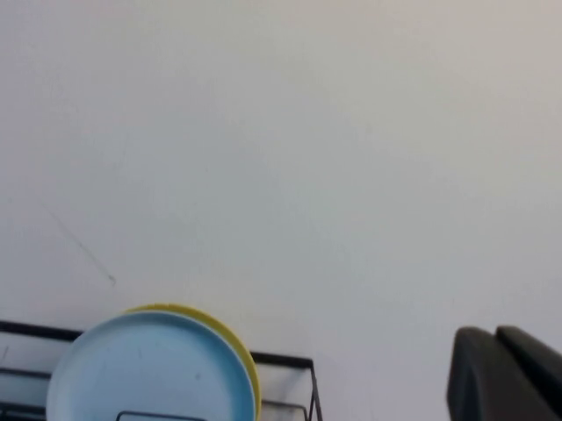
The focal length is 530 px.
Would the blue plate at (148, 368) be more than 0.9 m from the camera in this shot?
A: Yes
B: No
B
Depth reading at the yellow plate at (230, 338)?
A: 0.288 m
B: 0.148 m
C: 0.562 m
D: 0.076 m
C
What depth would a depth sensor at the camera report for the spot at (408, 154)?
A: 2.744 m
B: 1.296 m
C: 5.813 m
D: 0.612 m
D
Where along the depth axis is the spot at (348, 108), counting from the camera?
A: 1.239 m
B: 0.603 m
B
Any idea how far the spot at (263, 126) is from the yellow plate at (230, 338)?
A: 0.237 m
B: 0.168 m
A
